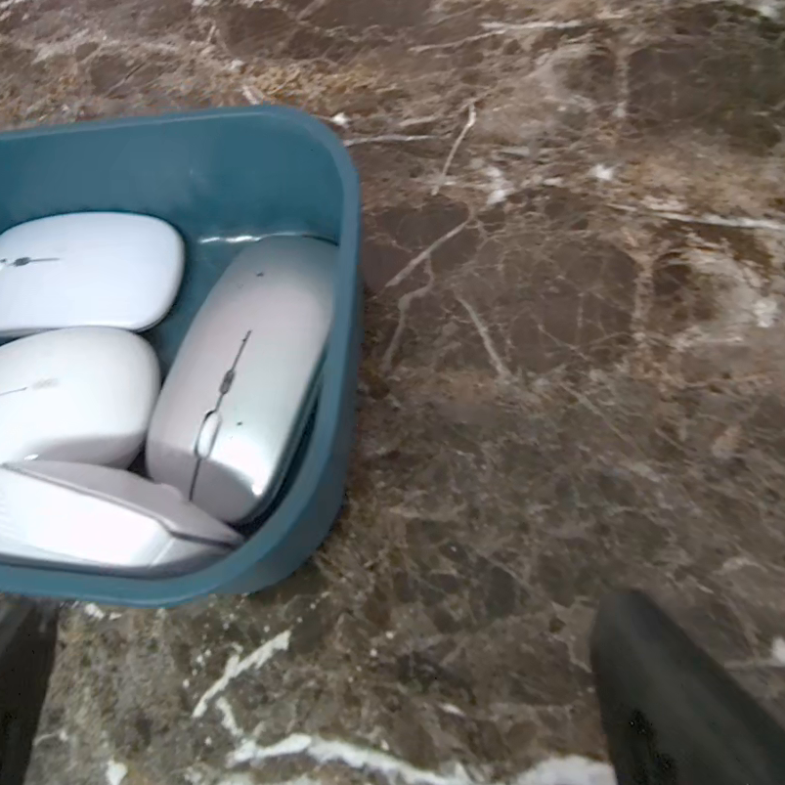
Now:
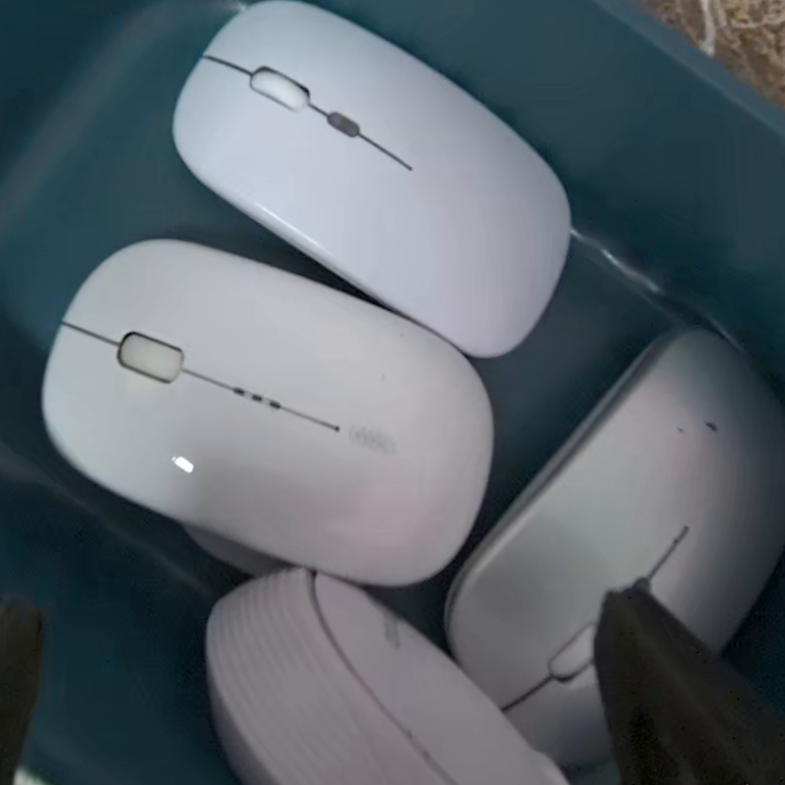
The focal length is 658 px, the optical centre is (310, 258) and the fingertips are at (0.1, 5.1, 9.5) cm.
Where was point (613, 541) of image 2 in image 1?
[212, 362]
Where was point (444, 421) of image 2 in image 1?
[97, 357]
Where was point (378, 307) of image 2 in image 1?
[59, 329]
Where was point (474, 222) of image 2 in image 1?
[102, 262]
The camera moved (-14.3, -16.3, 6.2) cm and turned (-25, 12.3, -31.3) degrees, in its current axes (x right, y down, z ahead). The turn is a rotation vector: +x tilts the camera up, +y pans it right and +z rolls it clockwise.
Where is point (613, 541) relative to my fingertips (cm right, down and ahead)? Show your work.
Match in image 1: (212, 362)
Lens distortion: small
Corrected for the turn = (212, 362) rotated by (25, -12.3, 31.3) degrees = (95, -37)
Shift in y = -37 - 541 = -578 px
Pixels from centre = -37 - 258 = -295 px
Depth = (focal length · move down - pixels from centre · move ahead) / shift = (658 · (-16.3) - (-295) · 6.2) / (-578) = (-10725.4 - (-1829)) / (-578) = -8896.4 / (-578) = 15.4 cm
Right of the camera ≈ 7.1 cm
Down from the camera ≈ 6.1 cm
Offset = (right, down, depth) - fingertips = (7.1, 6.1, 15.4) - (0.1, 5.1, 9.5) = (7.0, 1.0, 5.9) cm
Between the fingers? no
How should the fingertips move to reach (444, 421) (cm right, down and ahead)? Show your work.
Match in image 1: (97, 357)
Lens distortion: small
Corrected for the turn = (97, 357) rotated by (25, -12.3, 31.3) degrees = (-31, -124)
Shift in y = -124 - 421 = -545 px
Pixels from centre = -124 - 258 = -382 px
Depth = (focal length · move down - pixels from centre · move ahead) / shift = (658 · (-16.3) - (-382) · 6.2) / (-545) = (-10725.4 - (-2368.4)) / (-545) = -8357 / (-545) = 15.3 cm
Right of the camera ≈ 3.1 cm
Down from the camera ≈ 3.5 cm
Offset = (right, down, depth) - fingertips = (3.1, 3.5, 15.3) - (0.1, 5.1, 9.5) = (3.0, -1.6, 5.8) cm
Between the fingers? no
